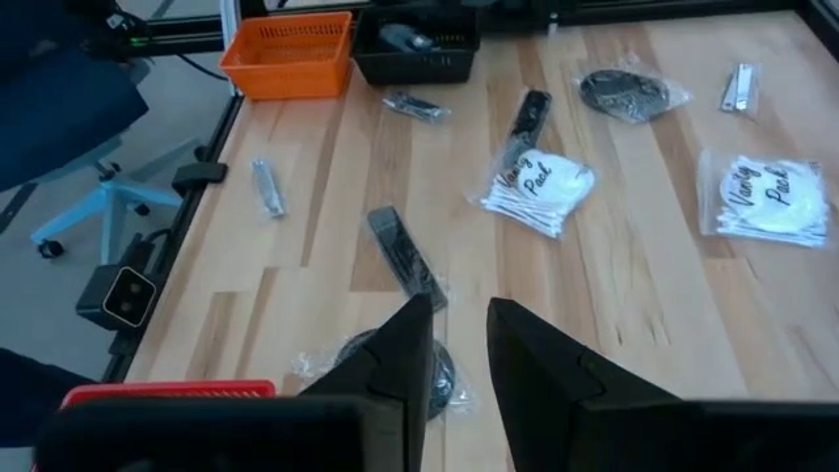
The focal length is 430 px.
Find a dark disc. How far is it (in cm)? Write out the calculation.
Position in the image: (624, 93)
Edges: (581, 84), (668, 106)
Apparent size = √((668 - 581)² + (106 - 84)²) = 90 px
Actual size ≈ 9.7 cm
Depth = focal length · actual size / apparent size = 430 · 9.7 / 90 = 46.3 cm
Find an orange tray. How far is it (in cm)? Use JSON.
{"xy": [298, 67], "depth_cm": 50.5}
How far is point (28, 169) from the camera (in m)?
1.093
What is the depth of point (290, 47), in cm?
58.9
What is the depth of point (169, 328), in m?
0.384
